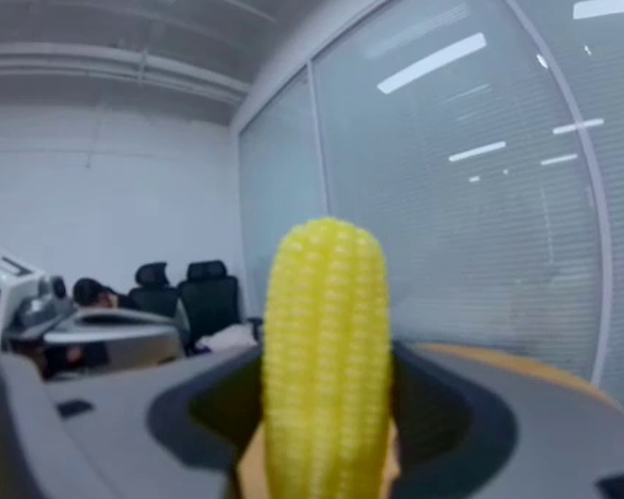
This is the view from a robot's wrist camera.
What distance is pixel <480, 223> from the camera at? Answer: 0.598 m.
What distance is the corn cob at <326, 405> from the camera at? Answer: 0.066 m.
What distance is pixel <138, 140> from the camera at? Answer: 1.587 m.
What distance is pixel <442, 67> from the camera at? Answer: 0.597 m.
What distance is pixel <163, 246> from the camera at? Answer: 1.677 m.
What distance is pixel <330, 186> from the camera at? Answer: 1.099 m.
